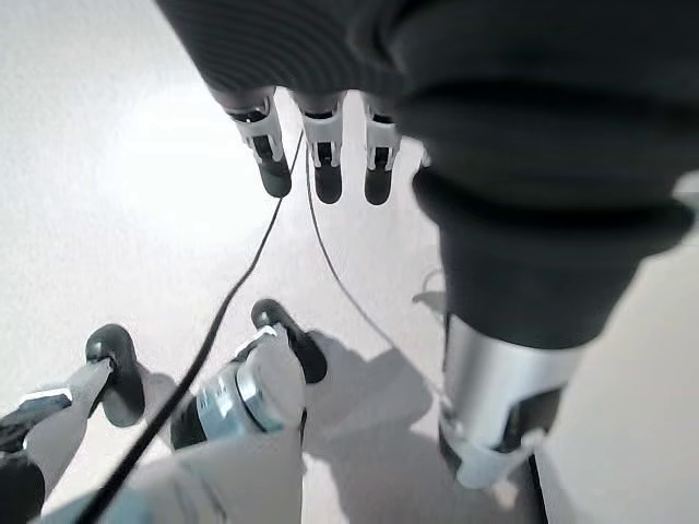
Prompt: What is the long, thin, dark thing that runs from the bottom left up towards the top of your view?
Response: A cord or cable

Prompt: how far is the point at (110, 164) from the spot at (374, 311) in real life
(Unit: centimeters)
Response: I'd say 56.6cm.

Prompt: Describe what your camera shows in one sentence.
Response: Robotic fingers with black rounded tips reach in from the top and the lower left over a pale surface, with a dark cord running across the view and shadows falling below.

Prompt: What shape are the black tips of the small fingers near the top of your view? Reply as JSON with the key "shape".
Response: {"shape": "rounded"}

